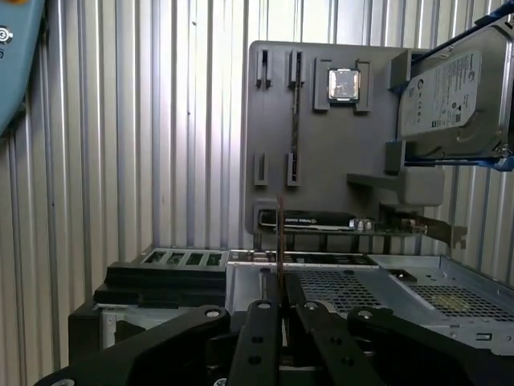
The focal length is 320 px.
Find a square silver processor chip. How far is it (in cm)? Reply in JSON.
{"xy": [343, 80], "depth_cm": 33.9}
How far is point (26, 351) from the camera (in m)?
0.37
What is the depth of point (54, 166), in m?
0.35
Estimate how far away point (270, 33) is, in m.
0.35
